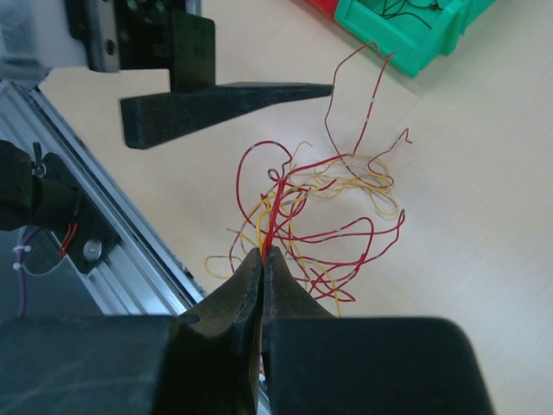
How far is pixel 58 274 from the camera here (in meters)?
0.46

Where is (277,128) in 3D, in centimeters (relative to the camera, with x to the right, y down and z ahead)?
(0.0, -9.8, 41.0)

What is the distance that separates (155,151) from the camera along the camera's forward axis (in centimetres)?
45.9

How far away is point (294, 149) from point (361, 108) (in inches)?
3.47

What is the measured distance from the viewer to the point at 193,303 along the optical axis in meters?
0.40

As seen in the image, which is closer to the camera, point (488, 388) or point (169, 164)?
point (488, 388)

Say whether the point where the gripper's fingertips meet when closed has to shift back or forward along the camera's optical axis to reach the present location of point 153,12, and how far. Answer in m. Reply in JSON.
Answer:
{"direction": "forward", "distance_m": 0.026}

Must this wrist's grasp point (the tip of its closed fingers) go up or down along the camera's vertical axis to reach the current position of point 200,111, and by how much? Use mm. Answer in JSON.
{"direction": "up", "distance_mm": 69}

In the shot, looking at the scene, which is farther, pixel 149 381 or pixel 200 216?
pixel 200 216

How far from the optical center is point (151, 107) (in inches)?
5.96

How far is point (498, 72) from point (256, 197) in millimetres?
288

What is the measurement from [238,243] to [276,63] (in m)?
0.23

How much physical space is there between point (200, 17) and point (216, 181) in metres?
0.24

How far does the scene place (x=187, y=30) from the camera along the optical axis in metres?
0.19

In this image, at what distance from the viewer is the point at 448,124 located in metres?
0.35

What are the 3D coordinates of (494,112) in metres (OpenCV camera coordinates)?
(0.218, -0.098, 0.340)

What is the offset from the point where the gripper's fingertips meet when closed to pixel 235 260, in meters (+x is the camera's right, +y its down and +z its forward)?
(-0.044, 0.039, 0.243)

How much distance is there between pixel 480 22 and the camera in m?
0.36

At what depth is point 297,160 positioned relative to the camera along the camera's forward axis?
0.39m

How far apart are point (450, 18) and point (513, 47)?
0.338 feet

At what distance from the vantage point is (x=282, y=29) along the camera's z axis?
17.26 inches

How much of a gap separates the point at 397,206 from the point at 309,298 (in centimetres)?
28.7

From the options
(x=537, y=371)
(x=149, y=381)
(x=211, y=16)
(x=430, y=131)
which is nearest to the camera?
(x=149, y=381)

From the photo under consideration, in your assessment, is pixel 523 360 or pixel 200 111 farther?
pixel 523 360

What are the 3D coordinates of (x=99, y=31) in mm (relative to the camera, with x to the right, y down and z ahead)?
(-74, -74, 140)

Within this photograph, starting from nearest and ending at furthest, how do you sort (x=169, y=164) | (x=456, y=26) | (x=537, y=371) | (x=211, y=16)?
(x=537, y=371)
(x=456, y=26)
(x=169, y=164)
(x=211, y=16)

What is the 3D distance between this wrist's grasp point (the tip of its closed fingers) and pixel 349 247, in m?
0.22
